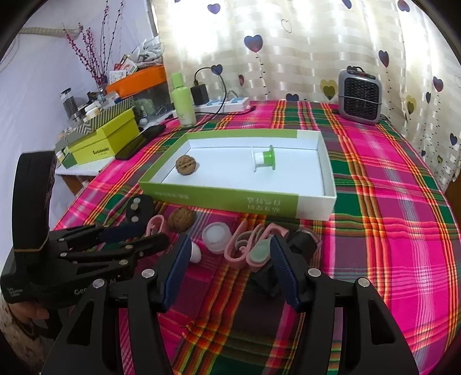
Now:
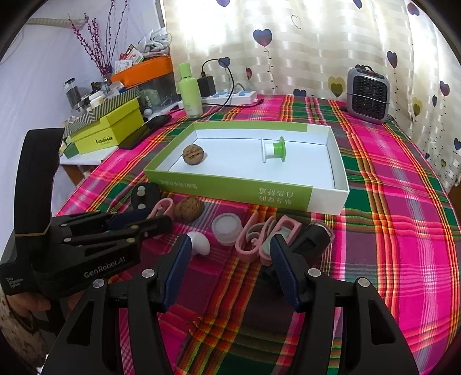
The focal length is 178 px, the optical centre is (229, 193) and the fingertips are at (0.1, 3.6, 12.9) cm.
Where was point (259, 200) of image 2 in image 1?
[248, 208]
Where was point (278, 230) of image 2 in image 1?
[265, 238]
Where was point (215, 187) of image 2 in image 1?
[206, 197]
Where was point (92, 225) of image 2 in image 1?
[88, 238]
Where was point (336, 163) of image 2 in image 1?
[325, 168]
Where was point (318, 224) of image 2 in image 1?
[305, 230]
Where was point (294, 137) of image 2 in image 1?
[284, 143]
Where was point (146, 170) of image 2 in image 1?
[140, 181]
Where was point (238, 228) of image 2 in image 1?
[227, 237]
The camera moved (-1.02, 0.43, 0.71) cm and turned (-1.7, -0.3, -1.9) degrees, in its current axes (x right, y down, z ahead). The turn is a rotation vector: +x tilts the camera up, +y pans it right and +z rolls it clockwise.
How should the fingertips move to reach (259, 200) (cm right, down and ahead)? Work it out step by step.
Same point in image 1: (248, 208)
Lens distortion: small
Without the rotation = (248, 208) rotated by (1.7, 0.3, 1.9) degrees = (248, 203)
Shift in x = 248 - 259 = -11 px
Pixels from centre = 248 - 229 = 19 px
Depth = (focal length × move right - pixels from centre × move ahead) / shift = (178 × (-1.02) - 19 × 0.71) / (-11) = (-181.56 - 13.49) / (-11) = -195.05 / (-11) = 17.7 cm
Right of the camera = (x - centre x) × depth / focal length = (259 - 229) × 17.7 / 178 = 3.0 cm
Down from the camera = (y - centre y) × depth / focal length = (200 - 193) × 17.7 / 178 = 0.7 cm
Offset = (right, down, depth) - fingertips = (3.0, 0.7, 17.7) - (0.1, 3.6, 12.9) = (2.9, -2.9, 4.8) cm
Would the fingertips close on that exact spot? no
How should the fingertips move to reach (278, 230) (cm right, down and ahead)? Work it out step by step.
Same point in image 1: (265, 238)
Lens distortion: small
Without the rotation = (265, 238) rotated by (1.7, 0.3, 1.9) degrees = (264, 234)
Shift in x = 264 - 278 = -14 px
Pixels from centre = 264 - 229 = 35 px
Depth = (focal length × move right - pixels from centre × move ahead) / shift = (178 × (-1.02) - 35 × 0.71) / (-14) = (-181.56 - 24.85) / (-14) = -206.41 / (-14) = 14.7 cm
Right of the camera ≈ 4.3 cm
Down from the camera ≈ 3.2 cm
Offset = (right, down, depth) - fingertips = (4.3, 3.2, 14.7) - (0.1, 3.6, 12.9) = (4.2, -0.4, 1.8) cm
Would the fingertips close on that exact spot? no
